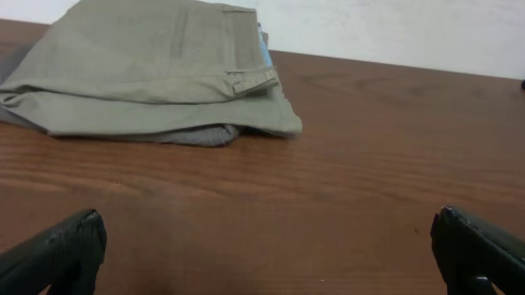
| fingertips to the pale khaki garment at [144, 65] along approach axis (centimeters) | 28.7 |
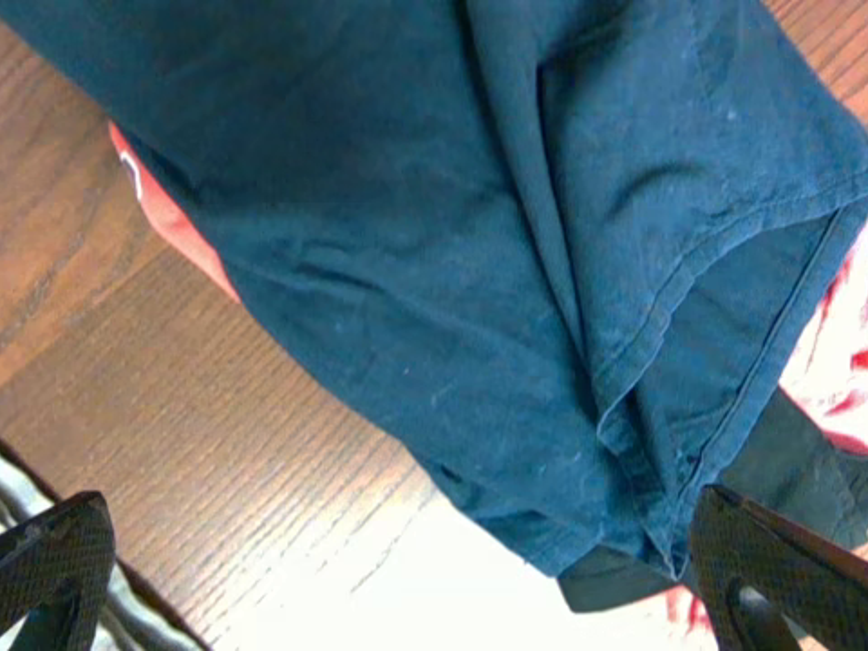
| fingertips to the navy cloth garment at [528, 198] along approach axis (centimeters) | 14.3 |
